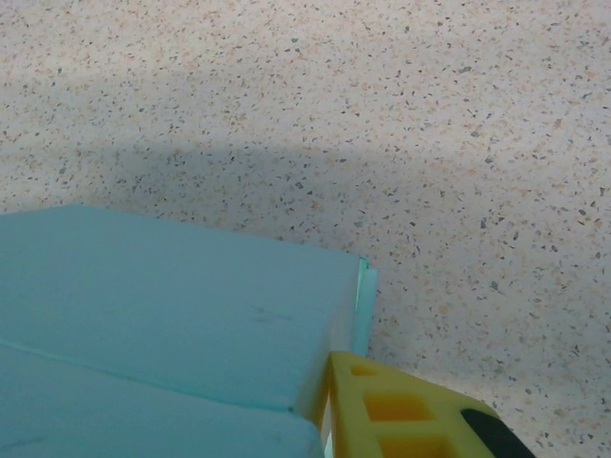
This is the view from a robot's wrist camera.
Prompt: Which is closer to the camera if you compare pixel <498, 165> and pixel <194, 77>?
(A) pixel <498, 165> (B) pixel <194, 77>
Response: (A)

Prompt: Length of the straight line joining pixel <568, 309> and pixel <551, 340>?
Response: 1.7 cm

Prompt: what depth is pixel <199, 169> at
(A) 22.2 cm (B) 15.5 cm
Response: (A)

